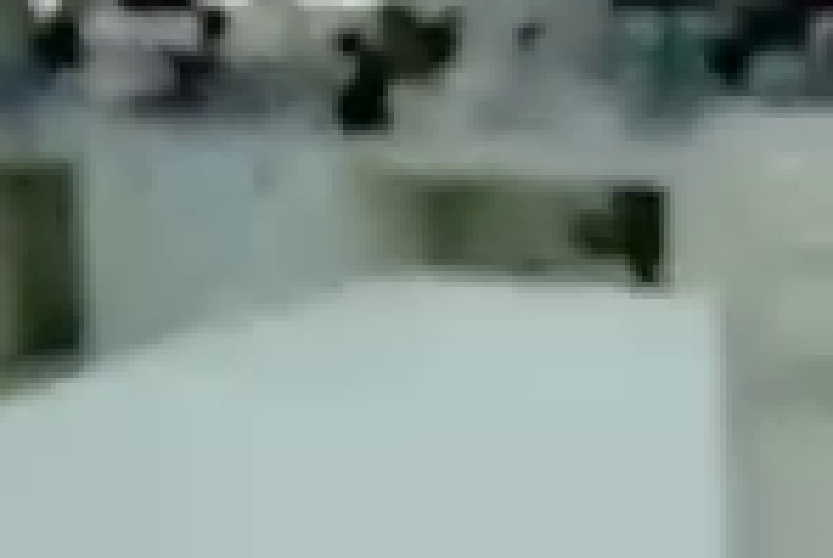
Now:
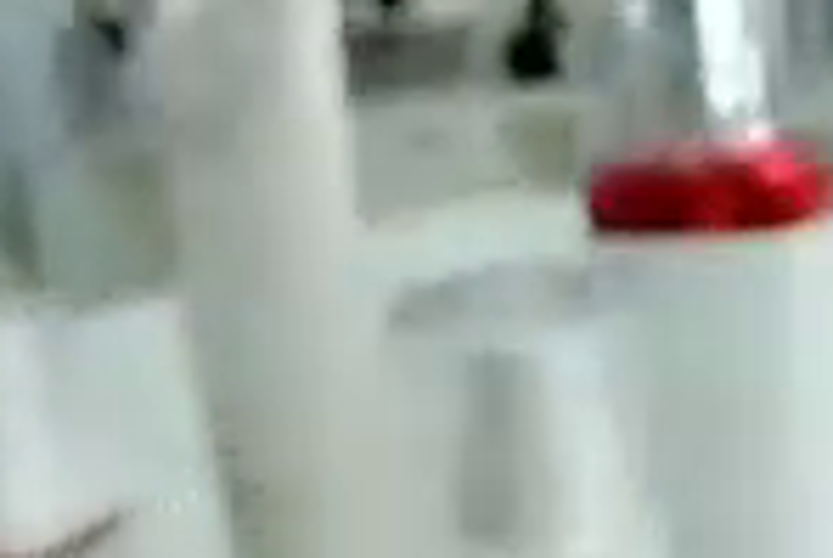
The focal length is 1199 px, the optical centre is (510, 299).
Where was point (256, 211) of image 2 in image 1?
out of view
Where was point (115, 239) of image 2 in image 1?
out of view
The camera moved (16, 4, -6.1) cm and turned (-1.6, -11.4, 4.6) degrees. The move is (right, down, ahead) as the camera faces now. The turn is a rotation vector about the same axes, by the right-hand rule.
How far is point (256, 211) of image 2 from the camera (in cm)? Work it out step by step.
Same point in image 1: out of view, so can't triangulate
Estimated depth ≈ 22.6 cm
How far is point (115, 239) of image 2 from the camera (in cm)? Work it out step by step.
Same point in image 1: out of view, so can't triangulate
Estimated depth ≈ 358.6 cm
